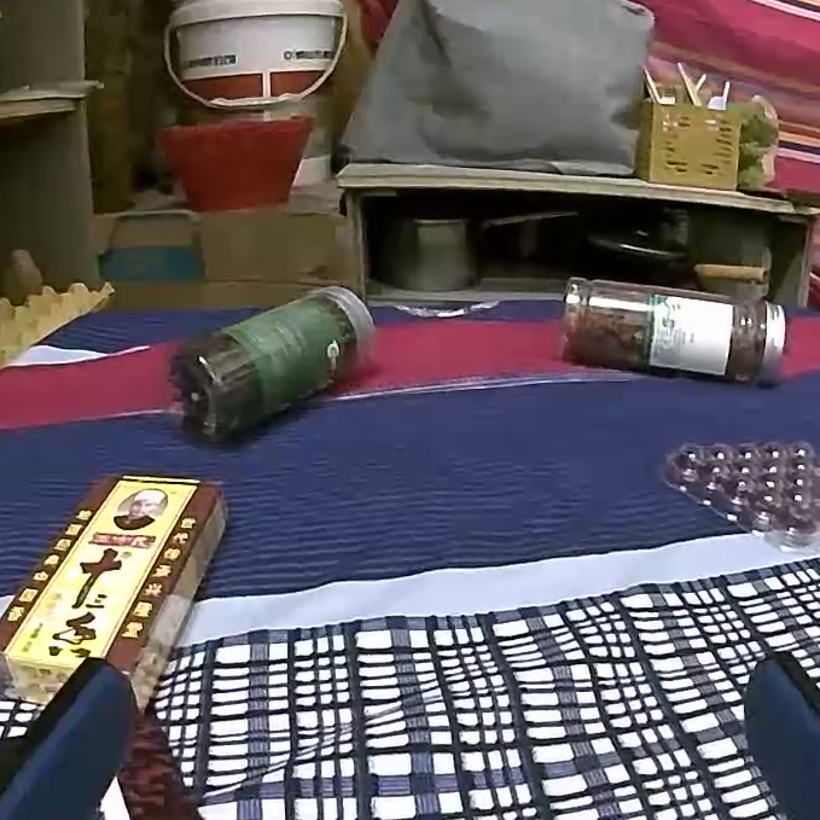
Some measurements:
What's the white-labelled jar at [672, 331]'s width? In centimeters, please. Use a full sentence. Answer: The white-labelled jar at [672, 331] measures 5.4 centimeters across.
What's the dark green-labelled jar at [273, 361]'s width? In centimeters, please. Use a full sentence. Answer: The dark green-labelled jar at [273, 361] measures 5.8 centimeters across.
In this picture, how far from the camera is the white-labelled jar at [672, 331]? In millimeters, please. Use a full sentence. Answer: The camera is separated from the white-labelled jar at [672, 331] by 464 millimeters.
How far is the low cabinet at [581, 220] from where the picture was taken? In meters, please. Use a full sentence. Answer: Along the camera's viewing axis, the low cabinet at [581, 220] is 1.185 meters out.
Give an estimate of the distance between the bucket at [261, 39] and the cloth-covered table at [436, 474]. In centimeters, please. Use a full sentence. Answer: Between the bucket at [261, 39] and the cloth-covered table at [436, 474], the distance is 100.3 centimeters.
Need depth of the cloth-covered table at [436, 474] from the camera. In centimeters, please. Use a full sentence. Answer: Measured from the camera, the cloth-covered table at [436, 474] is 36.9 centimeters away.
